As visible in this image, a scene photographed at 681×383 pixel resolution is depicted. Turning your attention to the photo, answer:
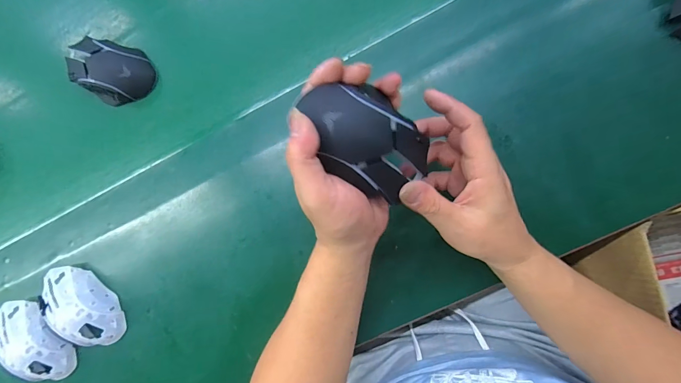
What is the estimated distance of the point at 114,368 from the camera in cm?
39.7

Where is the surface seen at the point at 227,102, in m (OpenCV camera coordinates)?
(-0.143, -0.113, 0.410)

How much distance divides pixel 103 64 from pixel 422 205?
41.9 cm

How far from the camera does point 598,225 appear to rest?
1.101ft

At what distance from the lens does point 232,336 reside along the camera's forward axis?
382 millimetres

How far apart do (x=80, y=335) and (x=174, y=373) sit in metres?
0.119

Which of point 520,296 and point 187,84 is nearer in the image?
point 520,296

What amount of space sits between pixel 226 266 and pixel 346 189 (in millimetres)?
224

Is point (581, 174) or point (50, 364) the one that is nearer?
point (581, 174)

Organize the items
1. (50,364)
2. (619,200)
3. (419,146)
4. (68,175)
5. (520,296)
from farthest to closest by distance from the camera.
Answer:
(68,175)
(50,364)
(619,200)
(520,296)
(419,146)

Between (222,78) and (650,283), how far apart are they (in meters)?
0.547

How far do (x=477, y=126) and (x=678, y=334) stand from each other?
0.806 ft

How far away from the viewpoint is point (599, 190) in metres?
0.334

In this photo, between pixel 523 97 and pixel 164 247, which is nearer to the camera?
pixel 523 97

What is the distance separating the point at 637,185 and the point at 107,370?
0.633m

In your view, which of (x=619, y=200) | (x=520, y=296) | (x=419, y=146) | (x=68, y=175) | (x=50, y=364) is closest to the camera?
(x=419, y=146)

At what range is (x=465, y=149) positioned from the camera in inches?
10.37

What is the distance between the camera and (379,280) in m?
0.361

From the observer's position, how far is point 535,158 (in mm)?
343

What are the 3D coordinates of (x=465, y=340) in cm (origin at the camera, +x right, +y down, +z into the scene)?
(14.8, 17.7, 38.3)

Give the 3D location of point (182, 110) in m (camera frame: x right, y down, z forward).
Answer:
(-0.206, -0.106, 0.419)

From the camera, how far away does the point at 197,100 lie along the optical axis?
0.415m

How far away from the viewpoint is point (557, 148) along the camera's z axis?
13.67 inches
